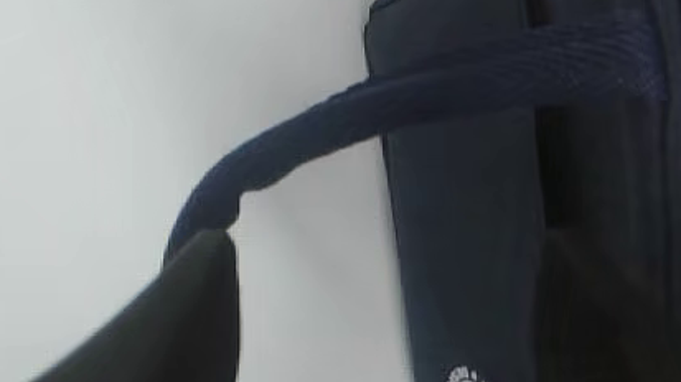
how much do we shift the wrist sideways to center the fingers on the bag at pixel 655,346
Right: 2.7cm.
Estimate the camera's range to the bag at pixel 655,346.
8.5cm.
